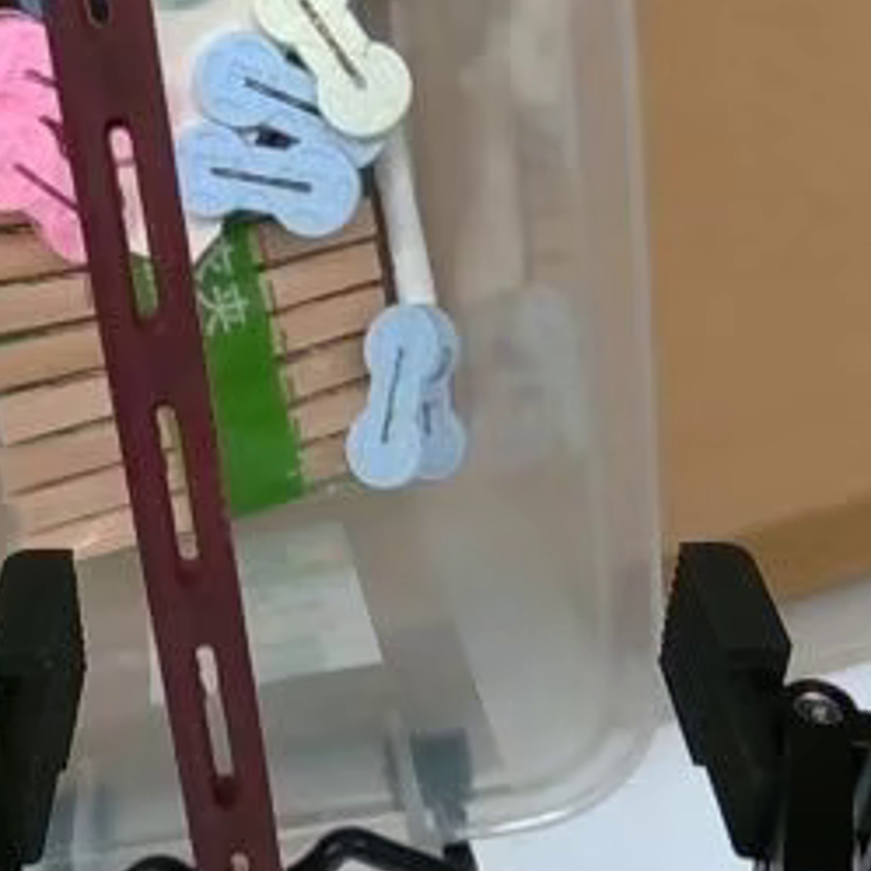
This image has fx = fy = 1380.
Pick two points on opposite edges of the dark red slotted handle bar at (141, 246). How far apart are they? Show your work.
Real size ~ 1.7 cm
Opposite edges: (87, 256), (187, 238)
Apparent size = sqrt((187 - 87)**2 + (256 - 238)**2) = 102 px
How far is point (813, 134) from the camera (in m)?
0.418
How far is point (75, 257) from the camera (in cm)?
36.2
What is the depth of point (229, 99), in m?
0.360
